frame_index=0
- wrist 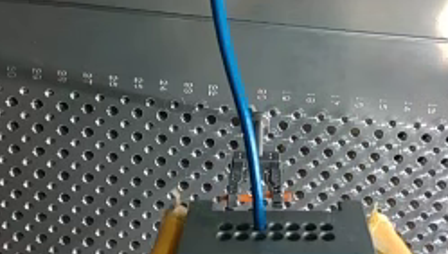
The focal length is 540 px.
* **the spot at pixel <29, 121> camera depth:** 459 millimetres
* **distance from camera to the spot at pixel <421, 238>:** 464 millimetres
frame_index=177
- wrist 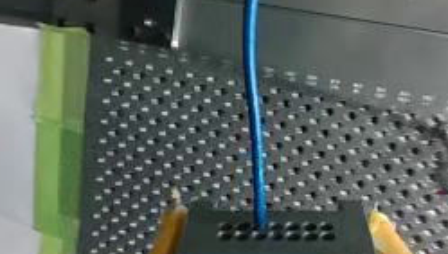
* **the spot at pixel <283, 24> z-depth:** 469 millimetres
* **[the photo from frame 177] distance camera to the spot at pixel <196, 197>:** 527 millimetres
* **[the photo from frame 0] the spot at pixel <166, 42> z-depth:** 434 millimetres
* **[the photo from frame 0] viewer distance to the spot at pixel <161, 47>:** 436 millimetres
